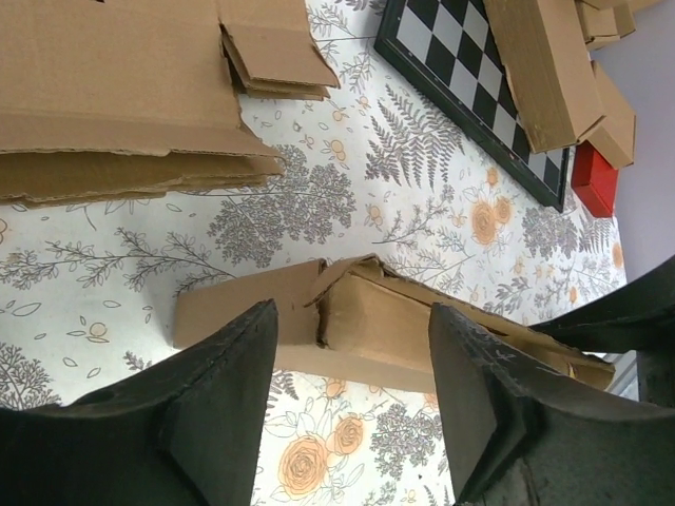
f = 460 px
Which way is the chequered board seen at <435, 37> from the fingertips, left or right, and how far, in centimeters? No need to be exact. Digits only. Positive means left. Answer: -7
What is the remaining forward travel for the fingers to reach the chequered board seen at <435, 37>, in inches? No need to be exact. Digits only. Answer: 13
